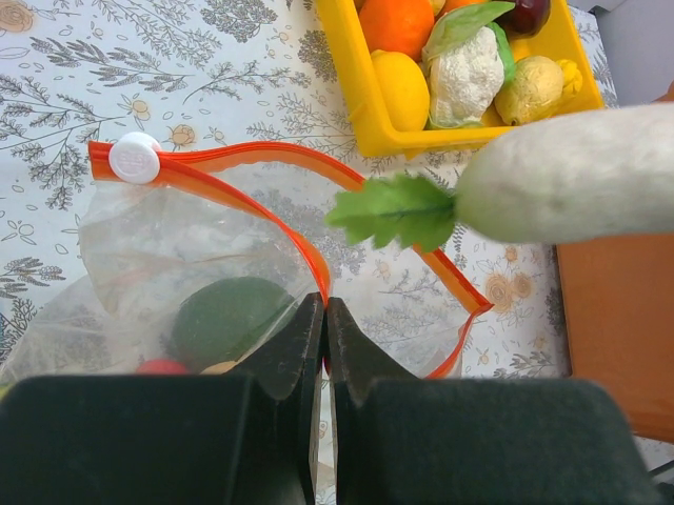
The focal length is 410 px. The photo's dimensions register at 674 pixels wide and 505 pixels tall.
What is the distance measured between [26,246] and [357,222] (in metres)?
0.23

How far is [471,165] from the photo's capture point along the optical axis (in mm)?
182

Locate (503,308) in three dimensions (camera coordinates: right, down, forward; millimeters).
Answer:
(194, 58, 456)

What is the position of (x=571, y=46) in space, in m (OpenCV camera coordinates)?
(0.323, -0.279, 0.543)

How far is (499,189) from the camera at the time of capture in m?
0.17

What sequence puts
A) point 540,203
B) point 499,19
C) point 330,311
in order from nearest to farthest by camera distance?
point 330,311 → point 540,203 → point 499,19

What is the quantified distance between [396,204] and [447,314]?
254 millimetres

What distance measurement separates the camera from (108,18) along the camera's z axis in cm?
33.0

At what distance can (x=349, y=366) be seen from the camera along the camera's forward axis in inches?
3.27

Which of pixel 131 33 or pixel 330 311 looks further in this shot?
pixel 131 33

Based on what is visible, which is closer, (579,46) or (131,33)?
(131,33)

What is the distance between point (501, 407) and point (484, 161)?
16.1 cm

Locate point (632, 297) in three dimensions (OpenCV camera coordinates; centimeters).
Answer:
(30.2, 4.1, 40.5)

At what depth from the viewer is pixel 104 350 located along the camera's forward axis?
27.7 centimetres

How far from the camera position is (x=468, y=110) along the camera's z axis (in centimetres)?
40.1

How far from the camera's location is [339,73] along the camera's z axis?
416 millimetres

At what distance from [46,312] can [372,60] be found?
335 mm

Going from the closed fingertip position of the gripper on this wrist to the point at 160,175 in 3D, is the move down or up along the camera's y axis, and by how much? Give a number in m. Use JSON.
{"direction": "up", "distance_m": 0.049}

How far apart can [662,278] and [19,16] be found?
0.58 metres

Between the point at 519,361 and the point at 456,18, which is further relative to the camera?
the point at 519,361

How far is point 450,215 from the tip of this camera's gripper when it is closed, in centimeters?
8.6

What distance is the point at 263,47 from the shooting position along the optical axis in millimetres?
390

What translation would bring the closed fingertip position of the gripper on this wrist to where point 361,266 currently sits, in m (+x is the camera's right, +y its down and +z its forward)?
(0.032, -0.008, 0.235)

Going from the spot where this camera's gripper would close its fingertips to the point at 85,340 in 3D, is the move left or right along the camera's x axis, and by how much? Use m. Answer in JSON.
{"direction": "left", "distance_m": 0.161}

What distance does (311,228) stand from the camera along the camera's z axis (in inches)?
14.53

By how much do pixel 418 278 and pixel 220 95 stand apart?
251 mm

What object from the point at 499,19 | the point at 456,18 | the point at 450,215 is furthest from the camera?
the point at 499,19
